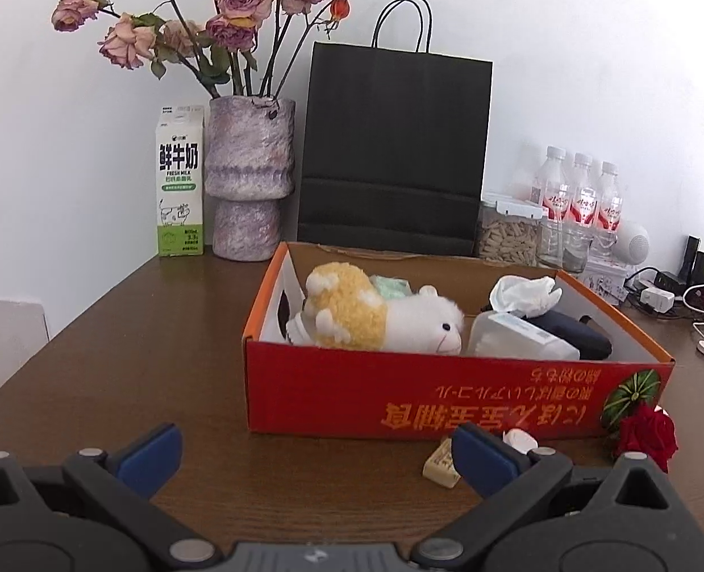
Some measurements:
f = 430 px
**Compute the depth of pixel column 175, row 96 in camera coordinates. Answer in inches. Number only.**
25.0

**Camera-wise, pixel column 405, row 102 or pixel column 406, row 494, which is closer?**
pixel column 406, row 494

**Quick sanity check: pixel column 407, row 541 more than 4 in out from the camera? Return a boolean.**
true

